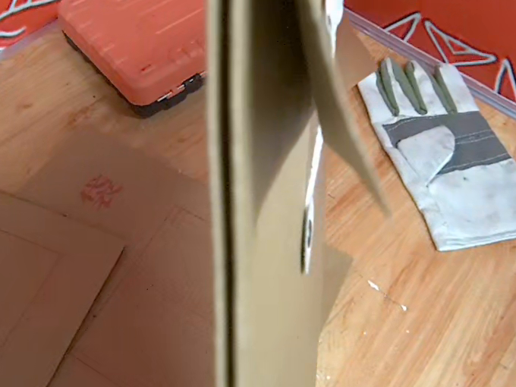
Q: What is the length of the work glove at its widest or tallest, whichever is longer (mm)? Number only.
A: 250
